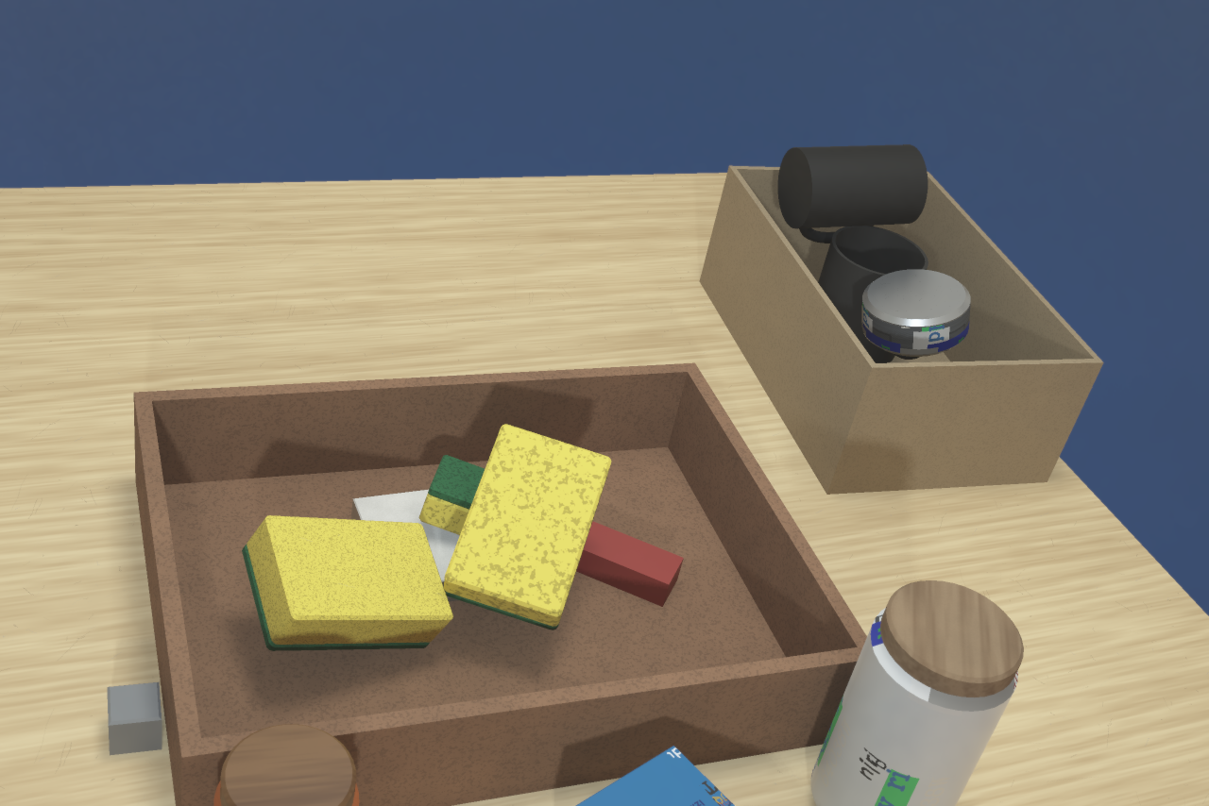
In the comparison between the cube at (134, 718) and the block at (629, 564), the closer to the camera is the cube.
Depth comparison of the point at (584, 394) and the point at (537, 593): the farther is the point at (584, 394).
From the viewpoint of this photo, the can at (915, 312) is 111.1 centimeters away.
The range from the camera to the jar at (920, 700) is 74.3 centimeters.
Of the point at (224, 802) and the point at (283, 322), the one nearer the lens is the point at (224, 802).
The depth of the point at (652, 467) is 106.7 centimeters.
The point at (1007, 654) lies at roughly 75.2 centimeters from the camera.
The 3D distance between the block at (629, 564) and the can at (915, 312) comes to 33.4 centimeters.
